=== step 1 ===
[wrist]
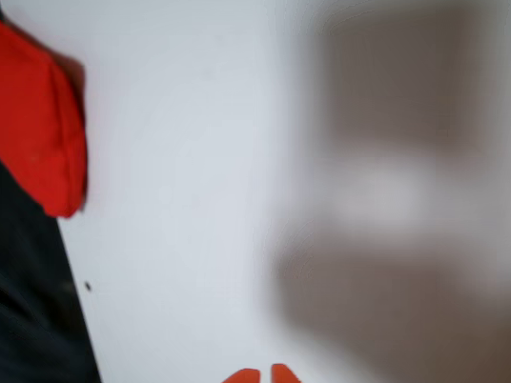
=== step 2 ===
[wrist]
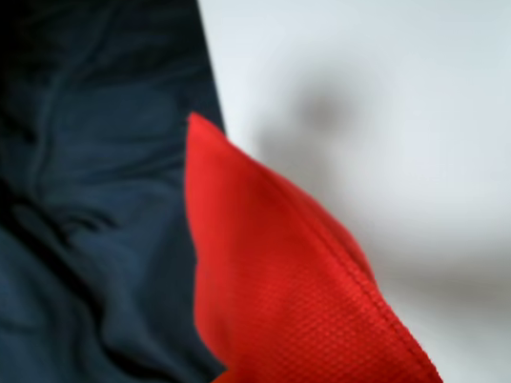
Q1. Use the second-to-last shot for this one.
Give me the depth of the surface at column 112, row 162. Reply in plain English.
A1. The camera is 175 millimetres from the surface at column 112, row 162.

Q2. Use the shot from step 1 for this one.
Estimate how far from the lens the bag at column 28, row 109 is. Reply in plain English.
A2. It's about 171 millimetres away.

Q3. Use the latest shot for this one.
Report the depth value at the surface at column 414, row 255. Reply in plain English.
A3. Maybe 233 millimetres.

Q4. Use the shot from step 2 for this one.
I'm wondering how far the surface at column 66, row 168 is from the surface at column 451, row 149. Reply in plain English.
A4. 409 millimetres or so.

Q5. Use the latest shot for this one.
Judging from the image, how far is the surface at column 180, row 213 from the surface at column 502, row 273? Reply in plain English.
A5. Close to 288 millimetres.

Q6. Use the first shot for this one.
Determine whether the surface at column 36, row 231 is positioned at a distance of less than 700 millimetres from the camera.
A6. yes

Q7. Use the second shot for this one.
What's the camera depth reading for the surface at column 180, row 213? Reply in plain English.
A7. It's about 366 millimetres away.

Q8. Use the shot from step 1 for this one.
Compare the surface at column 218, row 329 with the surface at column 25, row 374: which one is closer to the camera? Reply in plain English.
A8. Closer: the surface at column 218, row 329

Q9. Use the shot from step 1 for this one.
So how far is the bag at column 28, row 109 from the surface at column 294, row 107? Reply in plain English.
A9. I get 143 millimetres.

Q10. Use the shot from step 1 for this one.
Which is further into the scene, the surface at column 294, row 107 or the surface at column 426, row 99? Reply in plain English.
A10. That's the surface at column 294, row 107.

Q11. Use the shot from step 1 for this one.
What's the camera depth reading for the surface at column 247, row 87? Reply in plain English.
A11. About 121 millimetres from the camera.

